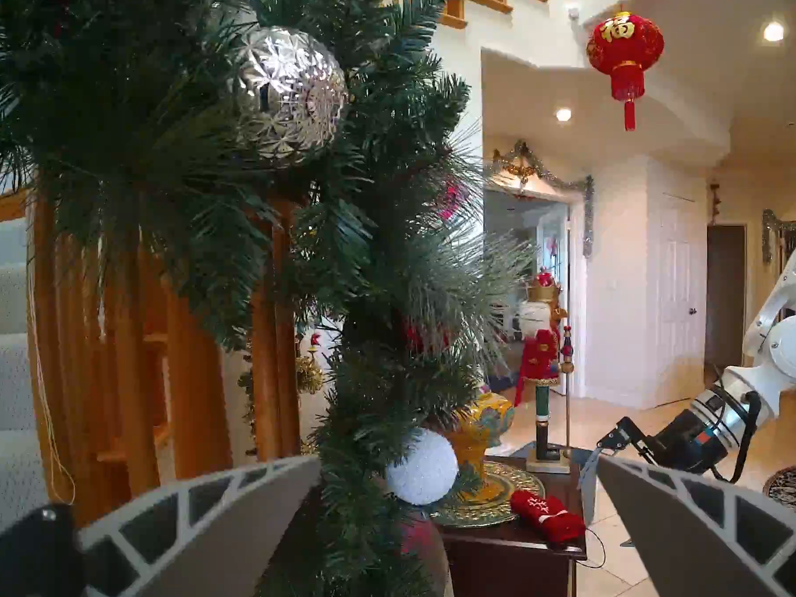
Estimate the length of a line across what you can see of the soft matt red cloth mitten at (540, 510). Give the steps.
True size ~ 11.1 cm
Edge pixels: (516, 491), (576, 538)
Size in the image = sqrt((576 - 516)**2 + (538 - 491)**2) = 76 px
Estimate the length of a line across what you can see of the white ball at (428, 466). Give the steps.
True size ~ 6.7 cm
Edge pixels: (402, 500), (448, 441)
Size in the image = sqrt((448 - 402)**2 + (500 - 441)**2) = 75 px
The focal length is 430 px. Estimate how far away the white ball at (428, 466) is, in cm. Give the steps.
Depth = focal length * true size / size in the image = 430 * 6.7 / 75 = 38.4 cm
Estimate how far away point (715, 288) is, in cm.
478.8
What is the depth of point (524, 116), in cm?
304.8
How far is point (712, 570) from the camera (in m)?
0.069
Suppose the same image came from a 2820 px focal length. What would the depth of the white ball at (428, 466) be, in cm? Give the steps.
Depth = focal length * true size / size in the image = 2820 * 6.7 / 75 = 251.9 cm
